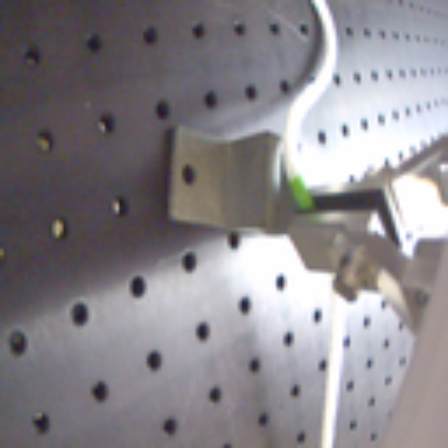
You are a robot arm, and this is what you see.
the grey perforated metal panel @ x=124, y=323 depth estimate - 5.4 inches
